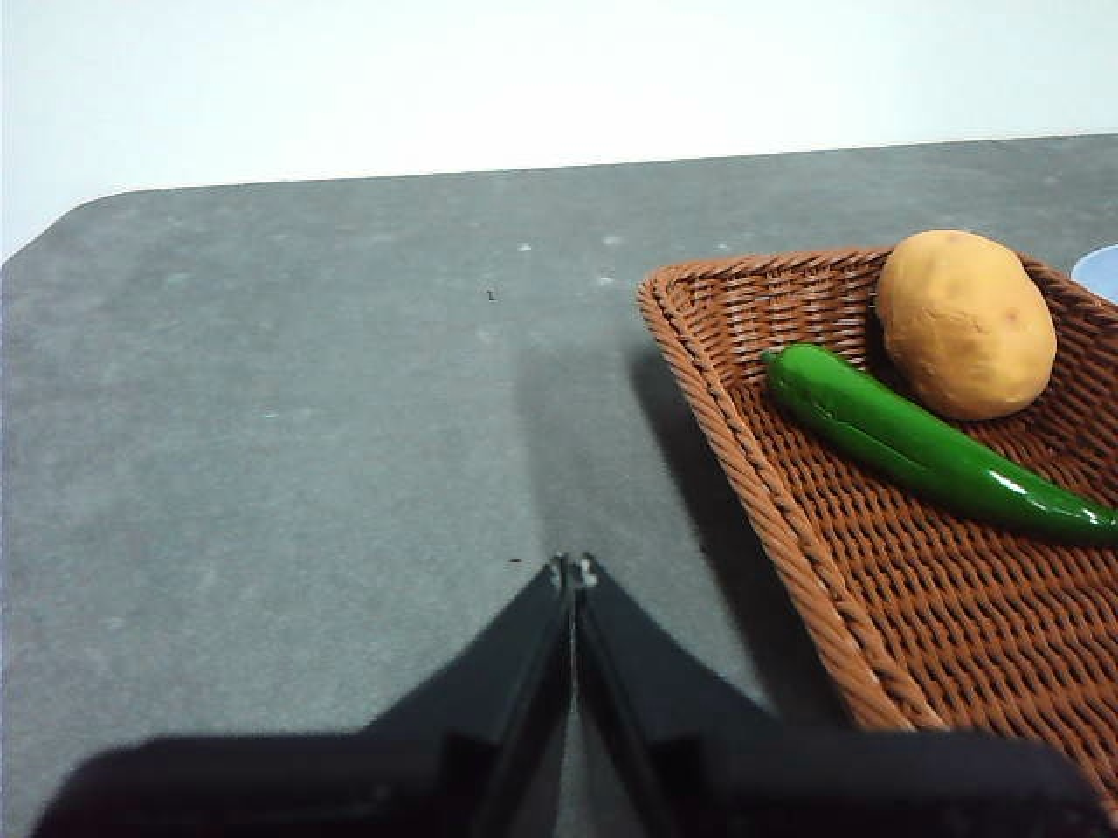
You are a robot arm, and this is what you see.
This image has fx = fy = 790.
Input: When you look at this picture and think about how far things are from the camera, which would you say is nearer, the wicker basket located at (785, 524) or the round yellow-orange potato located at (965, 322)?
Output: the wicker basket
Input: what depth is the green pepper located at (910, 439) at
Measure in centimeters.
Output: about 30.6cm
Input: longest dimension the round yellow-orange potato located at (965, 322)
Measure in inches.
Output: about 3.6in
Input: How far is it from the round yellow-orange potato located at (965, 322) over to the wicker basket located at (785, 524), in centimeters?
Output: about 16.5cm
